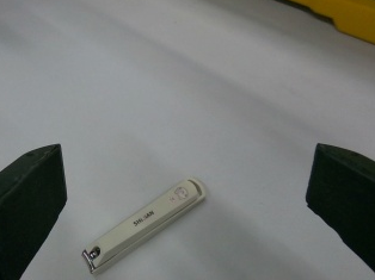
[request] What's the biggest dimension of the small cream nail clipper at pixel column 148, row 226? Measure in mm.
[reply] 71
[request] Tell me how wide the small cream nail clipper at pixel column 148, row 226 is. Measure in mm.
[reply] 14
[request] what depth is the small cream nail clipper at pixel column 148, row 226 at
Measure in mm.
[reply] 130
